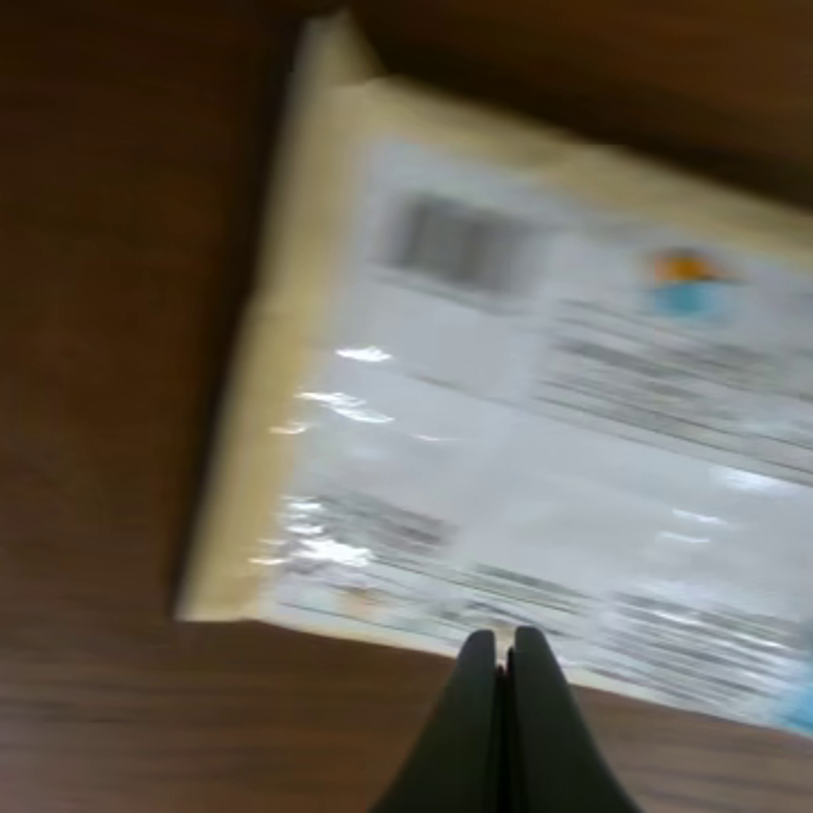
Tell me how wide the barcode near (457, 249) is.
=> 0.02 m
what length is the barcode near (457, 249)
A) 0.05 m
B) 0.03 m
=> B
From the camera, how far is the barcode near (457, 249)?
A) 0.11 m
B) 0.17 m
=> B
